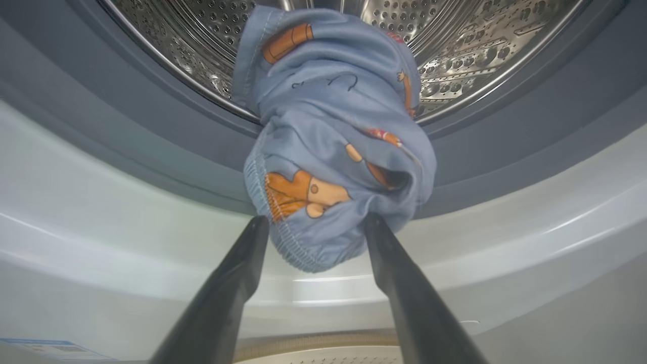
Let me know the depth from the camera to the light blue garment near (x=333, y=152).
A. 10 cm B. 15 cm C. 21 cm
A.
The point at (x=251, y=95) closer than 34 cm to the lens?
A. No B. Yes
B.
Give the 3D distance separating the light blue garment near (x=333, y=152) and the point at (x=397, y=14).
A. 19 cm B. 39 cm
B.
